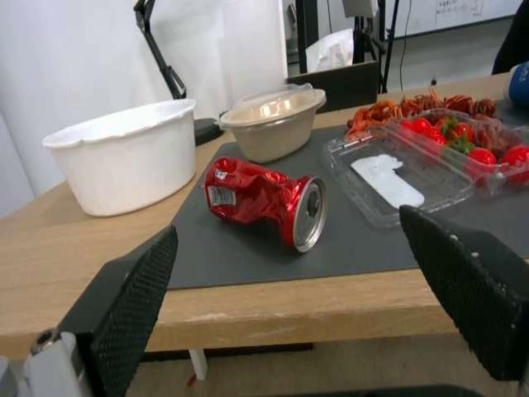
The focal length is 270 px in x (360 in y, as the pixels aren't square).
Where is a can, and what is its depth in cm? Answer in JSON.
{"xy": [264, 198], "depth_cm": 24.8}
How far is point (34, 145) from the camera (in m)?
0.876
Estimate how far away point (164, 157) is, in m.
0.381
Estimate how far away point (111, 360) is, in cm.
7.3
